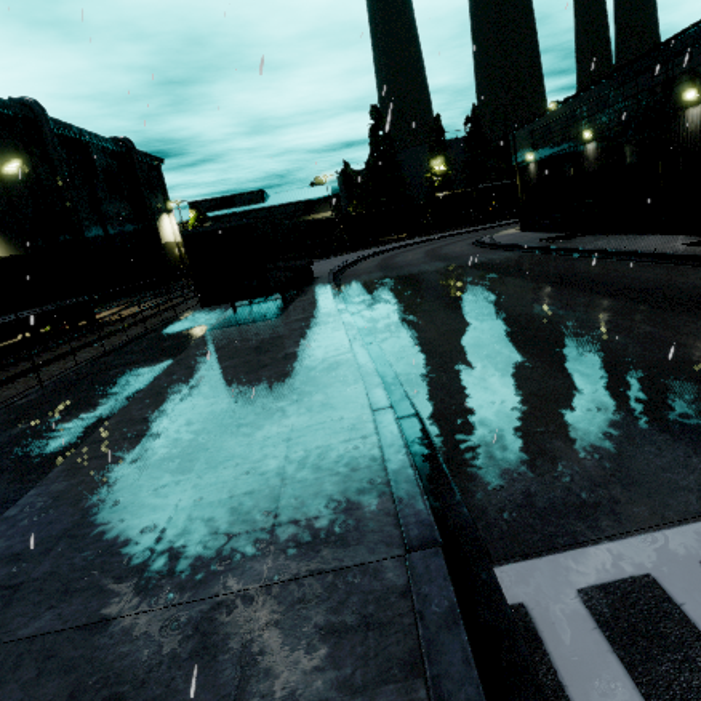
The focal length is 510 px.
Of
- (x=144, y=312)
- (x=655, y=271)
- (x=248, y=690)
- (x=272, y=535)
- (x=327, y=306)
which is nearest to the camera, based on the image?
(x=248, y=690)

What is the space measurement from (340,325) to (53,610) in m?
11.5

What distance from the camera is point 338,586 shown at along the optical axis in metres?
4.31

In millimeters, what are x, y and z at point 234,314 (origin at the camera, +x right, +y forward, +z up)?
(-4993, 23165, 1601)

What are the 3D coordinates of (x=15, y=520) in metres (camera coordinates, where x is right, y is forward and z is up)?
(-4.18, 6.97, -2.14)

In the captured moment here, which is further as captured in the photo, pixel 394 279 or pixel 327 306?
pixel 394 279

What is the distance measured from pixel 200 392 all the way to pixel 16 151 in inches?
1557

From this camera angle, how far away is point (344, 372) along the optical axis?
10.6 metres

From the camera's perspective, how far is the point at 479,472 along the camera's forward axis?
6.05 m

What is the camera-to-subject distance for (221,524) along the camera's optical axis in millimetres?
5721

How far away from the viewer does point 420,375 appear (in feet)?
33.5

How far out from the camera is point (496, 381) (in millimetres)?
8934

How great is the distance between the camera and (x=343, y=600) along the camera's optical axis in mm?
4133

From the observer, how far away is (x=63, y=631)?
4610 millimetres

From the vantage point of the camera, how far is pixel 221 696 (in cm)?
354

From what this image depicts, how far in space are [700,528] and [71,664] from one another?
17.3 feet

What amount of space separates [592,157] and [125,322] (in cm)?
2717

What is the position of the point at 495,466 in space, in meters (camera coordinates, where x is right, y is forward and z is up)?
(1.78, 6.11, -1.41)

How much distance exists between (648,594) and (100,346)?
70.3 ft

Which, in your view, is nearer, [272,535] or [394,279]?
[272,535]

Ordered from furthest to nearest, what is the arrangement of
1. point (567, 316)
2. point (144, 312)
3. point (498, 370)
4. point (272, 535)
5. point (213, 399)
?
point (144, 312)
point (567, 316)
point (213, 399)
point (498, 370)
point (272, 535)

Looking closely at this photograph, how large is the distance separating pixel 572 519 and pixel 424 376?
17.7 feet
